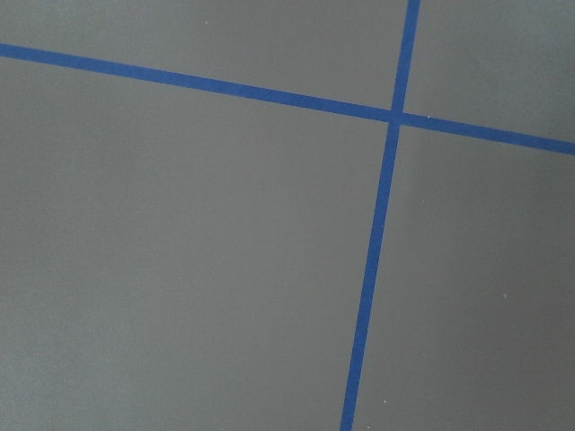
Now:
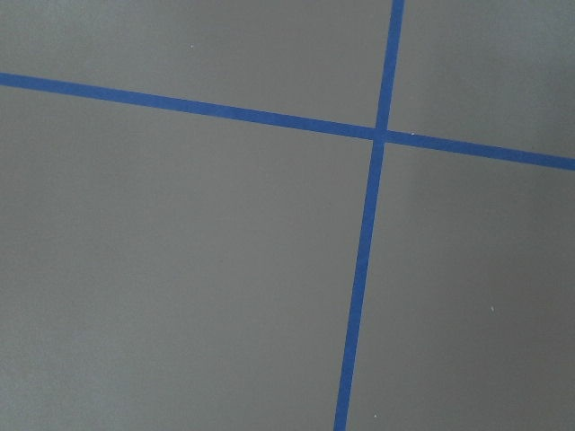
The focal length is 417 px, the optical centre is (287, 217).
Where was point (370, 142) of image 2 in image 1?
[386, 124]
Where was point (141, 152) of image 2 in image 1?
[153, 129]
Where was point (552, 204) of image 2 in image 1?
[567, 191]
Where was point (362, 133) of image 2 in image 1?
[377, 115]
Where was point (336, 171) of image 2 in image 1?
[350, 153]
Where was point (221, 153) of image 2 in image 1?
[234, 132]
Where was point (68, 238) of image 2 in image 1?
[77, 215]
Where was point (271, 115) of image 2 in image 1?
[286, 94]
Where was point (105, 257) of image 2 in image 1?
[115, 235]
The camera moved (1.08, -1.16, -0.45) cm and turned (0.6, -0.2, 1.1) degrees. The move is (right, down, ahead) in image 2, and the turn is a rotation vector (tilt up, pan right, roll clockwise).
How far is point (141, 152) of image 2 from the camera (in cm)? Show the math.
In image 1: (153, 129)
Lens distortion: small
Corrected for the turn = (153, 129) rotated by (-0.6, 0.2, -1.1) degrees = (153, 136)
Shift in y = 136 - 152 = -16 px
Pixels from centre = 136 - 217 = -81 px
Depth = (focal length * move down - pixels from centre * move ahead) / shift = (417 * (-1.16) - (-81) * (-0.45)) / (-16) = (-483.72 - 36.45) / (-16) = -520.17 / (-16) = 32.5 cm
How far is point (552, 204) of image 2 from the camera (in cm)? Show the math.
In image 1: (567, 191)
Lens distortion: small
Corrected for the turn = (567, 191) rotated by (-0.6, 0.2, -1.1) degrees = (568, 190)
Shift in x = 568 - 552 = 16 px
Pixels from centre = 568 - 287 = 281 px
Depth = (focal length * move right - pixels from centre * move ahead) / shift = (417 * 1.08 - 281 * (-0.45)) / 16 = (450.36 - (-126.45)) / 16 = 576.81 / 16 = 36.1 cm
